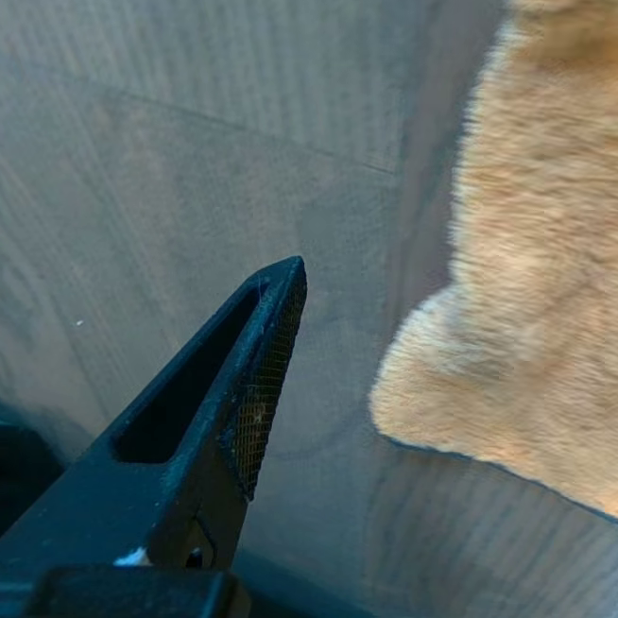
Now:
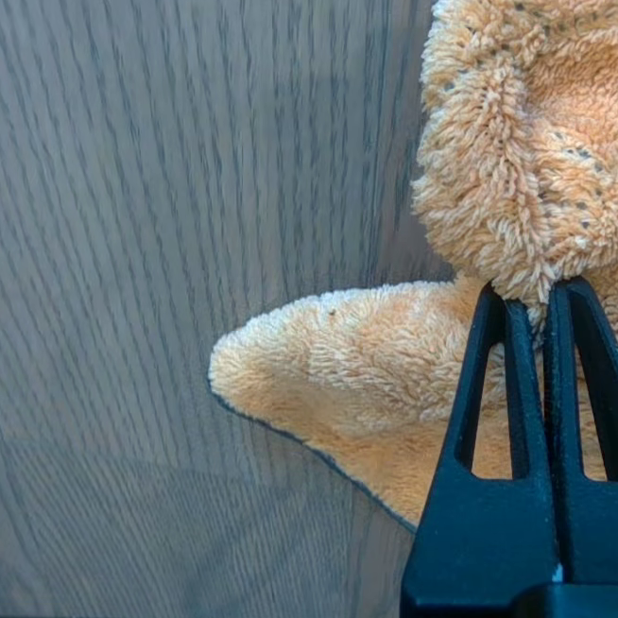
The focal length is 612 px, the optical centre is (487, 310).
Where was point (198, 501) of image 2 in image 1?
[175, 221]
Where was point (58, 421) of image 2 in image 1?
out of view
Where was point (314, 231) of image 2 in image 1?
out of view
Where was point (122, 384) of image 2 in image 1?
[42, 9]
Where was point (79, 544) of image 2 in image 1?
[50, 273]
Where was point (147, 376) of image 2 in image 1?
out of view
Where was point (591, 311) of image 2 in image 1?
on the gripper
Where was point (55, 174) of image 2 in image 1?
out of view
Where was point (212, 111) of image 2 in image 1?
out of view
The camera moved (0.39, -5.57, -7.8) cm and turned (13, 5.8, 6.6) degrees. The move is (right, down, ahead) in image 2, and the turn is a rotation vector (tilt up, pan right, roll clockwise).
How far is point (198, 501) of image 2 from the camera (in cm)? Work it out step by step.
Match in image 1: (175, 221)
Lens distortion: small
Corrected for the turn = (175, 221) rotated by (-13, -5.8, -6.6) degrees = (92, 402)
Shift in x = 92 - 198 = -106 px
Pixels from centre = 92 - 487 = -395 px
Depth = (focal length * move right - pixels from centre * move ahead) / shift = (612 * 0.39 - (-395) * (-7.8)) / (-106) = (238.68 - 3081) / (-106) = -2842.32 / (-106) = 26.8 cm
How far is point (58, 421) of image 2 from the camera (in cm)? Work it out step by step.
Match in image 1: out of view, so can't triangulate
Depth ~ 24.8 cm
